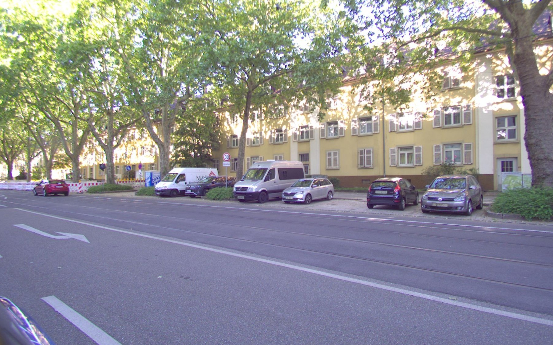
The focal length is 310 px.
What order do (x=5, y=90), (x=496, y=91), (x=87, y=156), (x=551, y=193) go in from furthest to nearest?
(x=87, y=156)
(x=5, y=90)
(x=496, y=91)
(x=551, y=193)

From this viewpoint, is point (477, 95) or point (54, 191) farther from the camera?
point (54, 191)

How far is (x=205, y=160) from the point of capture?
38988mm

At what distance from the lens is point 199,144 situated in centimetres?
3796

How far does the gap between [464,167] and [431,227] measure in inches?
712

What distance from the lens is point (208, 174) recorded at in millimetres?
26875

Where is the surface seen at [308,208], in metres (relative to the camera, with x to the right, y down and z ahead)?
(1.66, 1.82, 16.13)

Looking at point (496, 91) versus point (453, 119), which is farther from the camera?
point (453, 119)

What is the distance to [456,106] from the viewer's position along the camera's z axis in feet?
79.3

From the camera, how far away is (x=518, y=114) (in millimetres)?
21545

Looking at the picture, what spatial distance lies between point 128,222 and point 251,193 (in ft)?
27.6

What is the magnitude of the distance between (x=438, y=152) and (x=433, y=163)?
0.93 metres

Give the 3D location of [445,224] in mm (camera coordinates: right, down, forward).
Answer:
(4883, 1476, 8986)

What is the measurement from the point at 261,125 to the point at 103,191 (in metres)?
18.6

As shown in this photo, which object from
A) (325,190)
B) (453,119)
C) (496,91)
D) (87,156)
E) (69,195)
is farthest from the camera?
(87,156)

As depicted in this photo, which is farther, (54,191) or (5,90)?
(5,90)

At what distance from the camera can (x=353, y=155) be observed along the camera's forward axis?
29.0 meters

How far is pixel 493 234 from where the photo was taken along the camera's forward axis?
295 inches

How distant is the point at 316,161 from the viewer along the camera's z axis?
31.3 meters

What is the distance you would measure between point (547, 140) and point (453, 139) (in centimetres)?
1288

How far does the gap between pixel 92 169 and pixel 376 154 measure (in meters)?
58.7

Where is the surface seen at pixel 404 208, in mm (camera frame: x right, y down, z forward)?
(5831, 1576, 14096)

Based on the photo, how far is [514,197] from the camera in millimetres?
12029
